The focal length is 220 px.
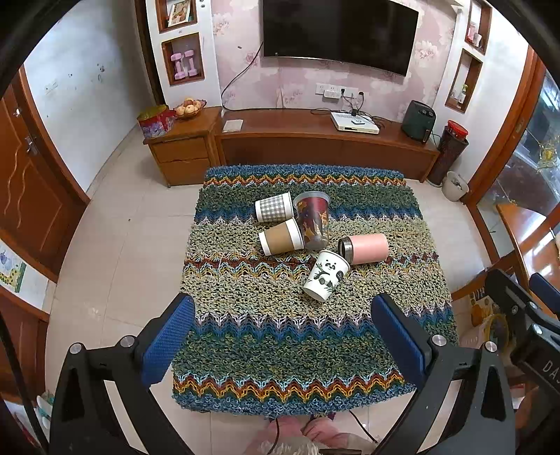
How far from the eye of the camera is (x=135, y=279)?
43.66 inches

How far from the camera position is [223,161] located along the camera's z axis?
1466 mm

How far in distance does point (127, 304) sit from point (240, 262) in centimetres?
108.1

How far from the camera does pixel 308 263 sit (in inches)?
18.49

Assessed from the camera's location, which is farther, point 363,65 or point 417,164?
point 417,164

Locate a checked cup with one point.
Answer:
[274,207]

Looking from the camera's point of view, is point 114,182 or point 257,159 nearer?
point 257,159

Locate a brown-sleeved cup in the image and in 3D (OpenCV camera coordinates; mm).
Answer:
[281, 237], at (0, 8, 441)

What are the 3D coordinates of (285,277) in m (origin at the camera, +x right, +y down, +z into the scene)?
(0.009, 0.092, 0.454)

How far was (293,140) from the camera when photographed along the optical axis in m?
1.33

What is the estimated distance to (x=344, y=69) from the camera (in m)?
1.19

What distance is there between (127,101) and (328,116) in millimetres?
2392

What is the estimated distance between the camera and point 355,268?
464 millimetres

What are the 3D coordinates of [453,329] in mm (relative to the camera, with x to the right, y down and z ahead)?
(425, 235, 365)

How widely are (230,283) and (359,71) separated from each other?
1.66m

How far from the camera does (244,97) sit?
1410 mm

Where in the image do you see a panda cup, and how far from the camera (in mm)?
(326, 275), 392 mm

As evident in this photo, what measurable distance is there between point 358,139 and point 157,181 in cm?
160.7

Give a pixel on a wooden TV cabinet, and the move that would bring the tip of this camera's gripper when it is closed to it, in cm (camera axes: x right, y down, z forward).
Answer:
(315,140), offset (22.8, -65.4, 118.9)

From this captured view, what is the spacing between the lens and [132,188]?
1537 mm

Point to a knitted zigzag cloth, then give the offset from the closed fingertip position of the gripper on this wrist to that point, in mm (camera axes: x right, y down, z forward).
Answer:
(280, 333), offset (-1, 159, 260)

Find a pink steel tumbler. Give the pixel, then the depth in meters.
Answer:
(364, 248), 0.428 meters
